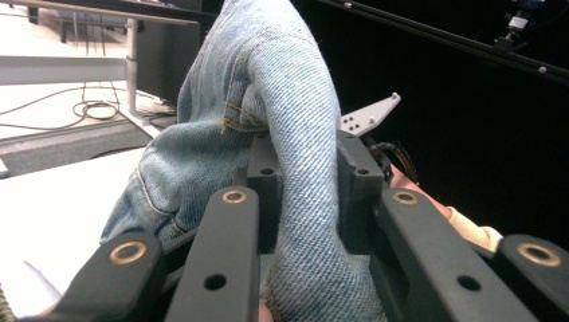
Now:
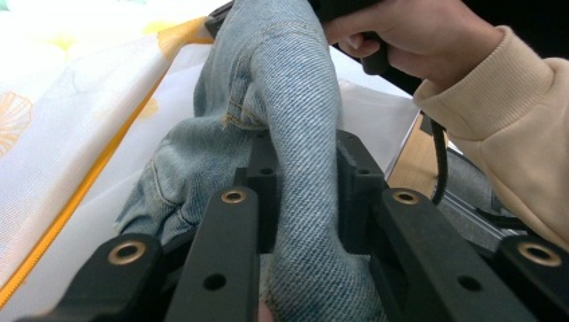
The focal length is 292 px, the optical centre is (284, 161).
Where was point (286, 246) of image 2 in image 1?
moved
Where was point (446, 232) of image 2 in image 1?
on the gripper
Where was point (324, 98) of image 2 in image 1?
moved
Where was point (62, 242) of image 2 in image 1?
out of view
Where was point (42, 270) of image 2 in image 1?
out of view
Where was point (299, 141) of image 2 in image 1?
moved
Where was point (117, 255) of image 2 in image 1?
on the gripper
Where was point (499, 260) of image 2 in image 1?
on the gripper
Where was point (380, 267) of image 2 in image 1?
on the gripper
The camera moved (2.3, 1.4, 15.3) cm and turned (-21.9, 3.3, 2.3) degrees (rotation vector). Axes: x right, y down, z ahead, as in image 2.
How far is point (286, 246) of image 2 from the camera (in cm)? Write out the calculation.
Same point in image 1: it moved, so can't triangulate
Depth by eye: about 8.0 cm
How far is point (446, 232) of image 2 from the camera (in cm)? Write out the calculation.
Same point in image 1: it moves with the camera, so can't triangulate
Depth by eye: about 6.2 cm
